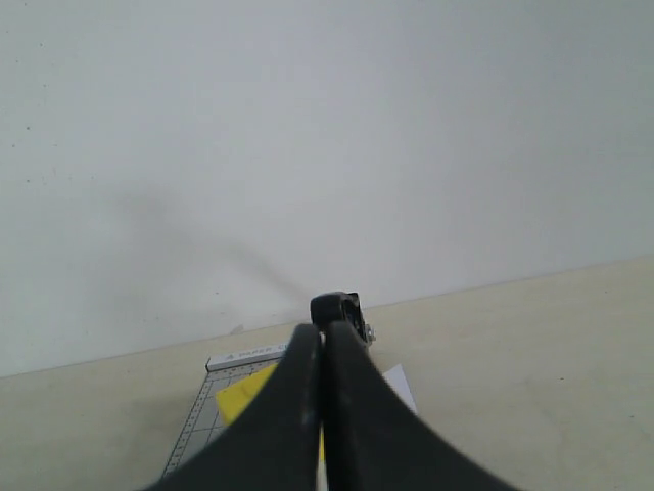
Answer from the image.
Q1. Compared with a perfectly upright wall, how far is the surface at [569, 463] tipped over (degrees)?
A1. 90

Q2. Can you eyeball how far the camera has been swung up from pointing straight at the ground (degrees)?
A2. 72

